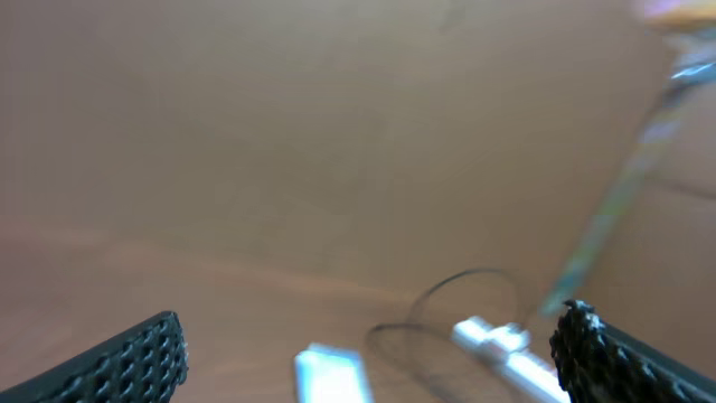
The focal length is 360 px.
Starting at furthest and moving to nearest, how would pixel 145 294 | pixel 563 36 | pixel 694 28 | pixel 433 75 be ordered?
pixel 694 28, pixel 563 36, pixel 433 75, pixel 145 294

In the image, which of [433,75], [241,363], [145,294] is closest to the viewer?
[241,363]

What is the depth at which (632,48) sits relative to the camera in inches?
32.12

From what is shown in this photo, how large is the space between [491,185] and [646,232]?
0.457 meters

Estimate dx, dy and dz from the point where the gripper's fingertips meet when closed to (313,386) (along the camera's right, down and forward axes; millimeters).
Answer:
(-49, 169, 302)

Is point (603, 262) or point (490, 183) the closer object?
point (490, 183)

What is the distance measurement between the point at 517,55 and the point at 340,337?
0.624 meters

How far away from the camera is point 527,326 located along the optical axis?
0.844 m

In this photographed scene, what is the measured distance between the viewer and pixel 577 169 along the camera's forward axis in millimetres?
880

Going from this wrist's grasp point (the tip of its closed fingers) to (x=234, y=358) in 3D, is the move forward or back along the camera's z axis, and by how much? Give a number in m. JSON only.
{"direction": "forward", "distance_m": 0.305}

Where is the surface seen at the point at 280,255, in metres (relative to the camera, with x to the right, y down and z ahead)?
(-0.146, 0.099, 0.673)

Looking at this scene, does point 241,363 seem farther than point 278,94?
No

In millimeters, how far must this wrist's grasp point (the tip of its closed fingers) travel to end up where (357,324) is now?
499

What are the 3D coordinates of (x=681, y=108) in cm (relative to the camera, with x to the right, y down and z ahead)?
(82.9, -24.2, 92.4)

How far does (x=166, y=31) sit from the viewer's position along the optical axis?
49.9 cm

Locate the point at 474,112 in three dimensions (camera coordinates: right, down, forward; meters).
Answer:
(0.231, -0.179, 0.725)

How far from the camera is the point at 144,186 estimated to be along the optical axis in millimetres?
552

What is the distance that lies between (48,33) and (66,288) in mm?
321

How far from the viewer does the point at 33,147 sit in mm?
487

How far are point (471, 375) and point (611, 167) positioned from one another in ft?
2.280

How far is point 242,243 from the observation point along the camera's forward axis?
63.8 centimetres

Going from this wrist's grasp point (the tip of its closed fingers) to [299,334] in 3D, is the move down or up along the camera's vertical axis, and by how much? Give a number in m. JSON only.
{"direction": "down", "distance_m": 0.143}

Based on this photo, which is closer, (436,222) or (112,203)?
(112,203)

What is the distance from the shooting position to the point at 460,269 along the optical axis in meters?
0.849

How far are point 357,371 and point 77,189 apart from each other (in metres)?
0.471

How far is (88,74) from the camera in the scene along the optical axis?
0.483 meters

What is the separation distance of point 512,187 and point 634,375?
82.1 cm
